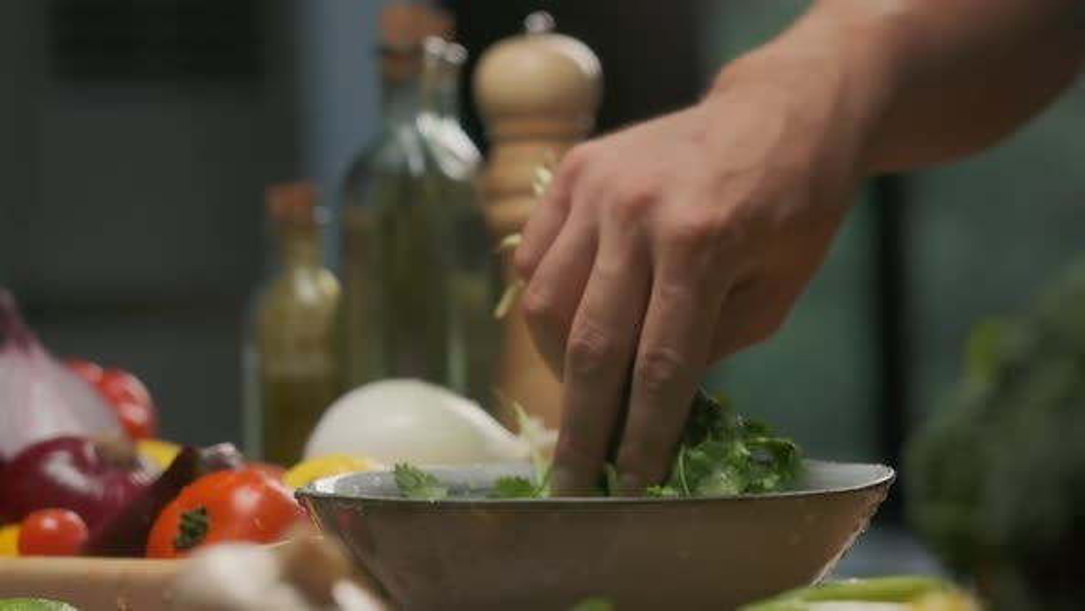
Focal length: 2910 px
> Okay, and how long is the bowl rim, in meters? Answer in JSON.
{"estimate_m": 0.21}
> If I'm looking through this camera, how far away is the tall glass oil bottle located at <420, 236>, in meters? Answer in JSON.
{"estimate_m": 1.53}
> length the wooden pepper grinder please
I need it in meters. Answer in JSON.
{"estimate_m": 0.21}
> how wide the tall glass oil bottle located at <420, 236> is, in meters? Answer in JSON.
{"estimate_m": 0.08}
> Tell me the width of the wooden pepper grinder in the real world. I need it in meters. Answer in JSON.
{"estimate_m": 0.05}
